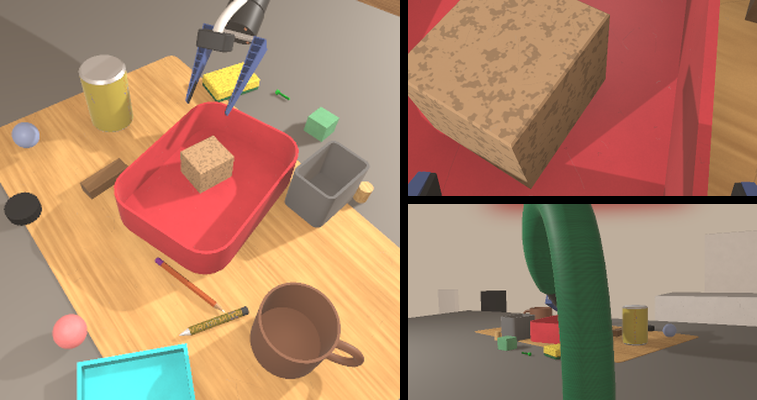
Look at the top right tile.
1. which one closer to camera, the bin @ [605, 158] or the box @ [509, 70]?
the box
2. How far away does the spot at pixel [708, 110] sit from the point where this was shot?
5 inches
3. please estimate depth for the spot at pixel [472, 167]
7 inches
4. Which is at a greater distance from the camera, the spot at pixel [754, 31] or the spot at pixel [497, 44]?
the spot at pixel [754, 31]
